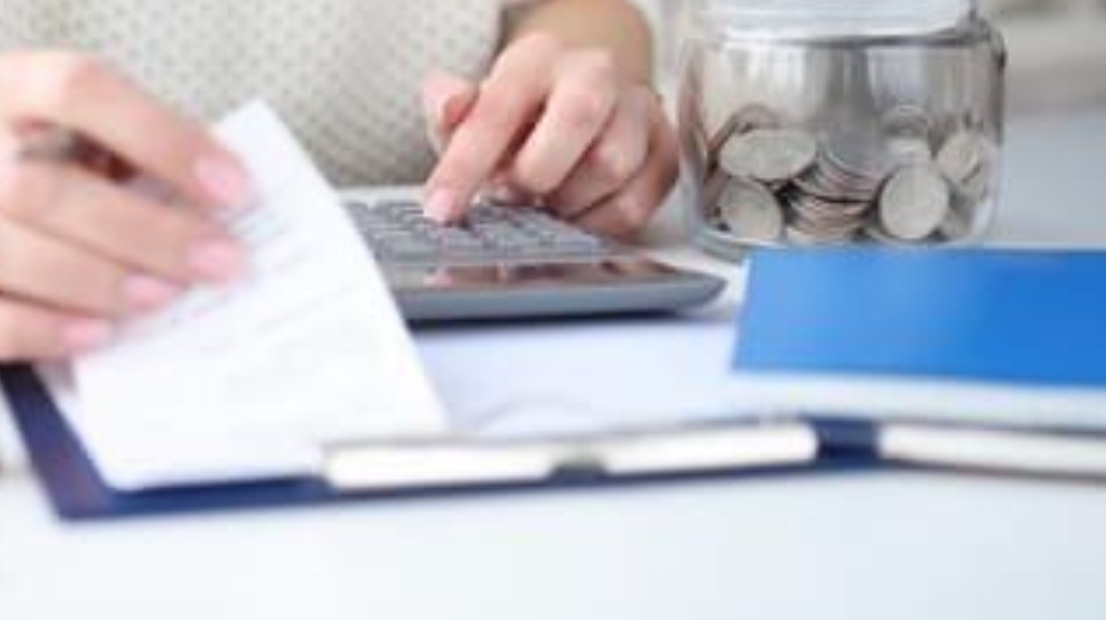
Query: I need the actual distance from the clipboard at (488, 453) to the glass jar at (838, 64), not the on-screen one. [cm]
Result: 29.5 centimetres
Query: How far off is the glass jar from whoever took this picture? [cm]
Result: 95.1 centimetres
